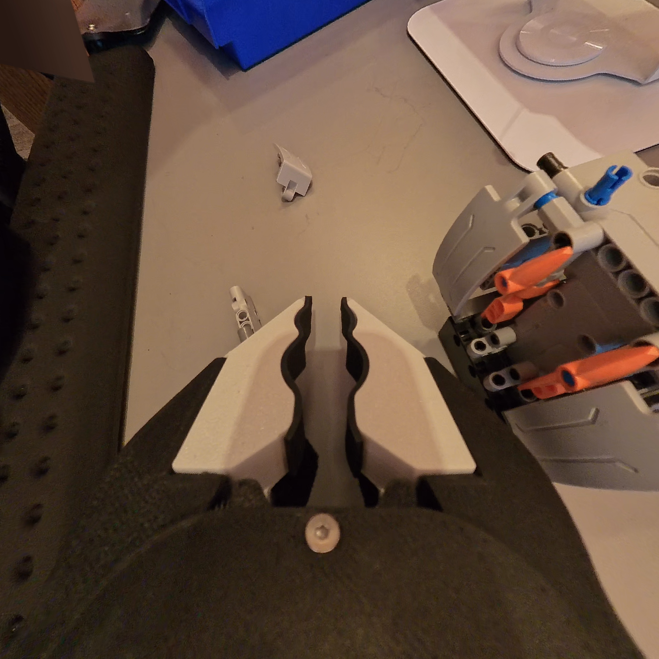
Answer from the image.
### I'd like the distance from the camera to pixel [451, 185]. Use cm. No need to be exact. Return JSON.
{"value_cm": 21}

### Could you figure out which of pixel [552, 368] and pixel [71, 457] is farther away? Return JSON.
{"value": "pixel [71, 457]"}

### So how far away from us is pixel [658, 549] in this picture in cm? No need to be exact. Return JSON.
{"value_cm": 13}

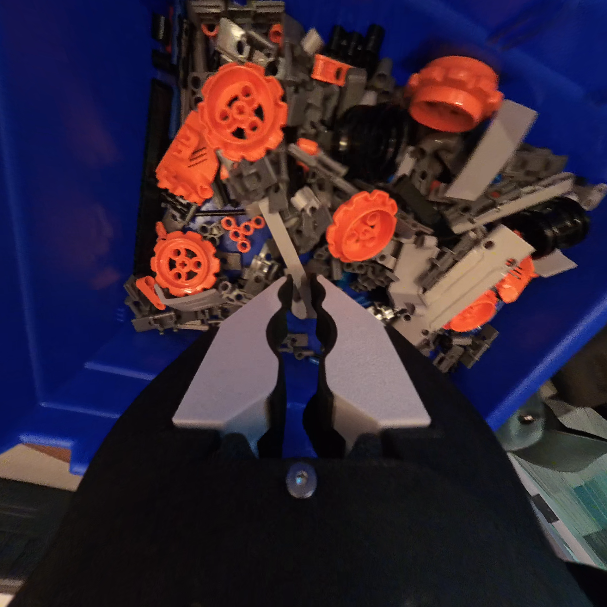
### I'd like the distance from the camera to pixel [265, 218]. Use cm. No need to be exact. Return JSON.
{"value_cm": 14}

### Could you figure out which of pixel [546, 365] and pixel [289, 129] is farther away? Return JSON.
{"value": "pixel [546, 365]"}

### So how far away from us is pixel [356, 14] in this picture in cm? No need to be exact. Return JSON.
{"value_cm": 10}

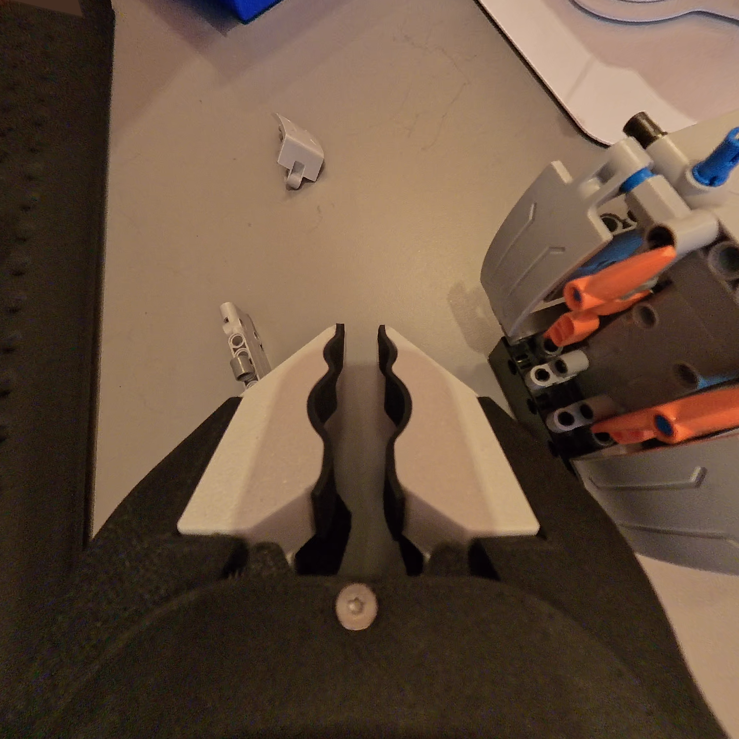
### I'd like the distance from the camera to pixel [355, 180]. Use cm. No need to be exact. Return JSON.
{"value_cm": 20}

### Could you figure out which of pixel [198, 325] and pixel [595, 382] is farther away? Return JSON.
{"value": "pixel [198, 325]"}

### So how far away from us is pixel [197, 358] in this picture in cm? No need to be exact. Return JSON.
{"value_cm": 18}

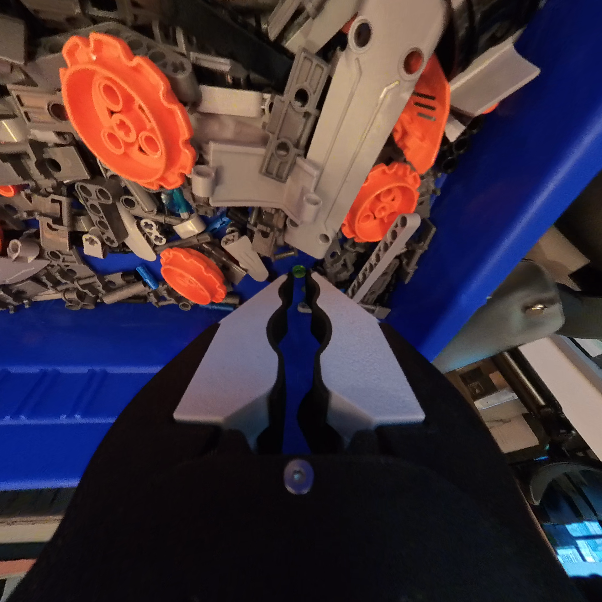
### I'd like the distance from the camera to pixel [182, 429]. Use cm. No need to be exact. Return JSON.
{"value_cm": 6}

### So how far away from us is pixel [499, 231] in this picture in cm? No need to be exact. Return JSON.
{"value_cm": 10}

